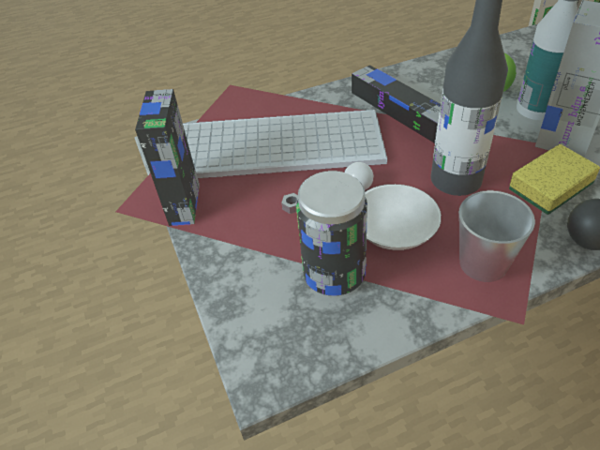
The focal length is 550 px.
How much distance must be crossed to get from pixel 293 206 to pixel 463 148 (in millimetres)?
245

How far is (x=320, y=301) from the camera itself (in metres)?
0.669

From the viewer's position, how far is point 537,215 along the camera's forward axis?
74.3 centimetres

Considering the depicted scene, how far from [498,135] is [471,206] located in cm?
26.7

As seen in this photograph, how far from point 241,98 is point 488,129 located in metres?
0.466

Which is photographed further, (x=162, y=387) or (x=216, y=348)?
(x=162, y=387)

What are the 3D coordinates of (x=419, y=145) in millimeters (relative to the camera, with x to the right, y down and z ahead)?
(192, -127, 864)

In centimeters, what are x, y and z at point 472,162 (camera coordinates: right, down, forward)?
(23.6, -8.5, 73.5)

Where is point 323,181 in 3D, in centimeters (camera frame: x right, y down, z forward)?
(2.7, -4.9, 60.7)

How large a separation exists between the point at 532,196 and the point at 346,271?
30.9cm

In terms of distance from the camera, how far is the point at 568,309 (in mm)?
1619

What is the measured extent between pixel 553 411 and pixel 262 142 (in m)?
1.101

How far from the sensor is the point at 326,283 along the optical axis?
2.132ft

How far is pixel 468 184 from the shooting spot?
2.506 ft

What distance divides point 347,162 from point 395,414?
0.872m

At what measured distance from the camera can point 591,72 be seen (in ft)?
2.379

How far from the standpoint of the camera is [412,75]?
3.311 ft

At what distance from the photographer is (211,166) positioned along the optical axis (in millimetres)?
838

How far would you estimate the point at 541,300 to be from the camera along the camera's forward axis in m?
0.665
